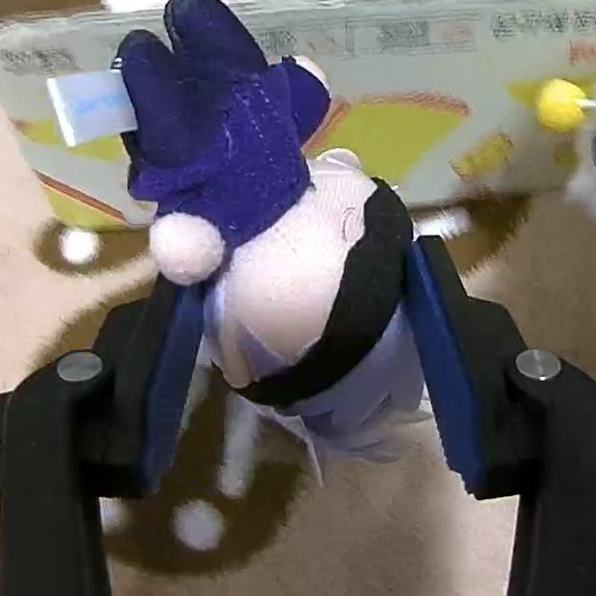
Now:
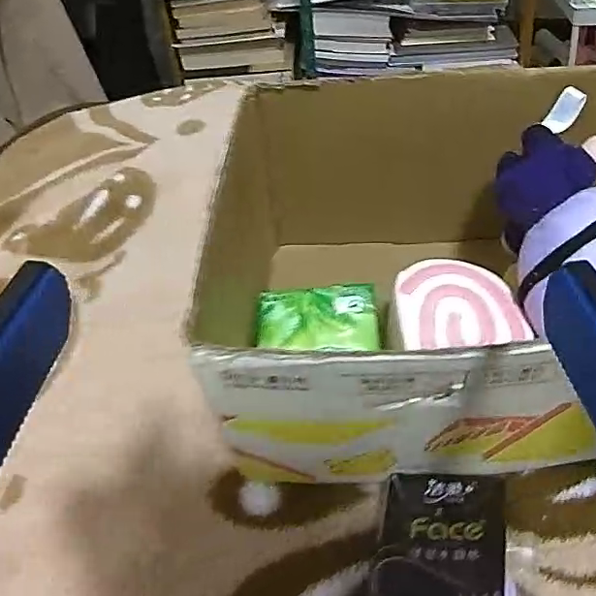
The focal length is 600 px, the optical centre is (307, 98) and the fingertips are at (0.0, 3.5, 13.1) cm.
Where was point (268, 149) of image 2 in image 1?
out of view
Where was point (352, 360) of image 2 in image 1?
[102, 22]
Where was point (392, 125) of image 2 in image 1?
out of view
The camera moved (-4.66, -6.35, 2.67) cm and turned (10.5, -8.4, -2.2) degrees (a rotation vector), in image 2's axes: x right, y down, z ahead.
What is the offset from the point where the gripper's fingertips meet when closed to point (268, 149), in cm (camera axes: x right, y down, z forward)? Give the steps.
Match in image 1: out of view, so can't triangulate
Depth by eye ≈ 29.1 cm
Right of the camera = (x − centre x) × depth ÷ focal length = (268 − 307) × 29.1 ÷ 600 = -1.9 cm
Down from the camera = (y − centre y) × depth ÷ focal length = (149 − 98) × 29.1 ÷ 600 = 2.5 cm
Offset = (right, down, depth) − fingertips = (-1.9, 2.5, 29.1) − (0.0, 3.5, 13.1) = (-1.9, -1.0, 16.0) cm
Would the fingertips close on that exact spot? no
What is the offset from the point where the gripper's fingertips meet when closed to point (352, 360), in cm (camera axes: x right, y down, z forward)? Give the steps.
Match in image 1: (102, 22)
Lens distortion: too large to triangulate
Depth by eye ≈ 14.9 cm
Right of the camera ≈ 1.2 cm
Down from the camera ≈ 7.0 cm
Offset = (right, down, depth) − fingertips = (1.2, 7.0, 14.9) − (0.0, 3.5, 13.1) = (1.2, 3.5, 1.8) cm
Would the fingertips close on that exact spot? no
